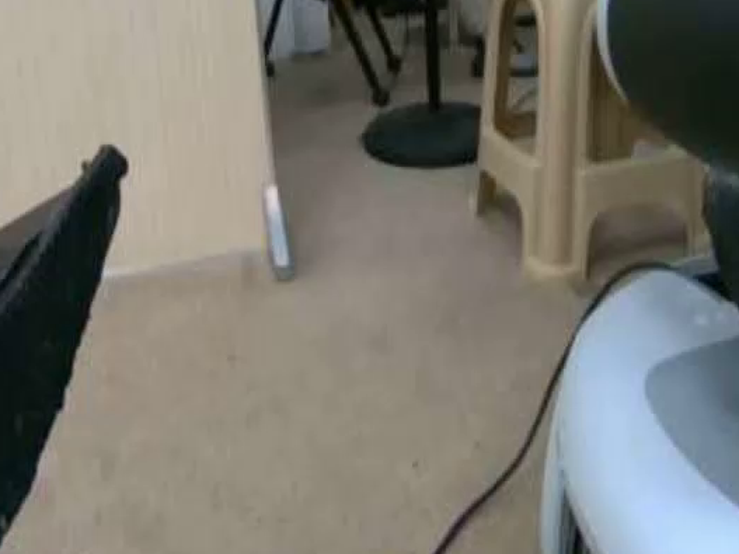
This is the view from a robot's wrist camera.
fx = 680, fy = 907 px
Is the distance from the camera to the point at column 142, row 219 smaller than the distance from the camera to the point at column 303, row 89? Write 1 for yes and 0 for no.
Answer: 1
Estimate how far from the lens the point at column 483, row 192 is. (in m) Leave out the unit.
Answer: 1.43
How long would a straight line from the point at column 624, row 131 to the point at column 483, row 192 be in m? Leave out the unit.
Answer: 0.30
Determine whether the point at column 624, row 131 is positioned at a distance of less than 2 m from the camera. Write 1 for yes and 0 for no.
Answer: 1
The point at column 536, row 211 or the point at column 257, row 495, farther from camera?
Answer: point at column 536, row 211
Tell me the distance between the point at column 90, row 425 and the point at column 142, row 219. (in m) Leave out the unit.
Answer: 0.41
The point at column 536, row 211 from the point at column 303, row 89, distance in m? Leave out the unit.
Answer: 1.35
